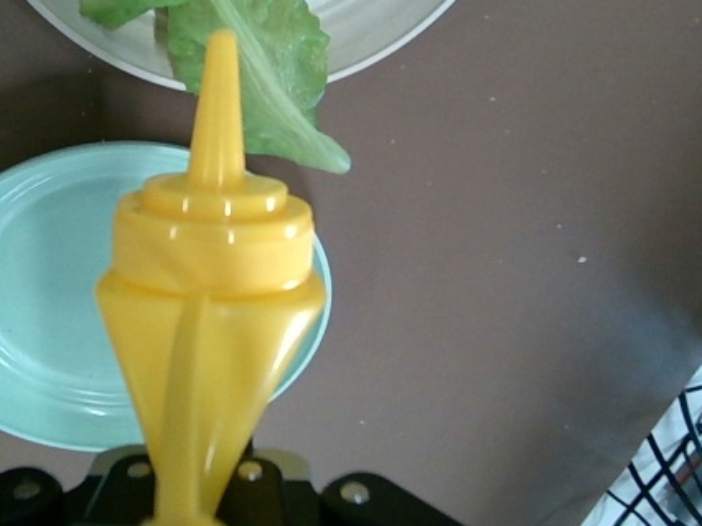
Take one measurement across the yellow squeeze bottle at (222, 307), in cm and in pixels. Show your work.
Real size ≈ 4.2 cm
Endpoints: (104, 315), (323, 302)
Size in pixels = √((323 - 104)² + (315 - 302)²) = 219 px
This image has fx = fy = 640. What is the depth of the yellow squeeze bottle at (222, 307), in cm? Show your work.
Distance from the camera = focal length · real size / size in pixels = 640 · 4.2 / 219 = 12.3 cm
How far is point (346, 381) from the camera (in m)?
0.401
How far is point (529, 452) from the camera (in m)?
0.488
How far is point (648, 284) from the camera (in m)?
0.402
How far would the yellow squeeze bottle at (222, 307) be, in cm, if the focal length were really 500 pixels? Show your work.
Distance from the camera = focal length · real size / size in pixels = 500 · 4.2 / 219 = 9.6 cm
